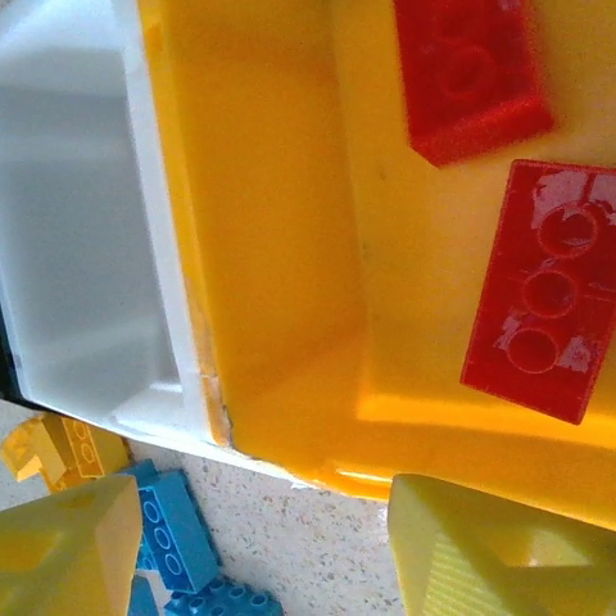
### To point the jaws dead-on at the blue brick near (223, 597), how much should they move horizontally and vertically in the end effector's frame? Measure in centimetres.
Left by 1.9 centimetres, down by 18.7 centimetres.

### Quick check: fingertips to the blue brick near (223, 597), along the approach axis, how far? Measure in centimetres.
10.7 centimetres.

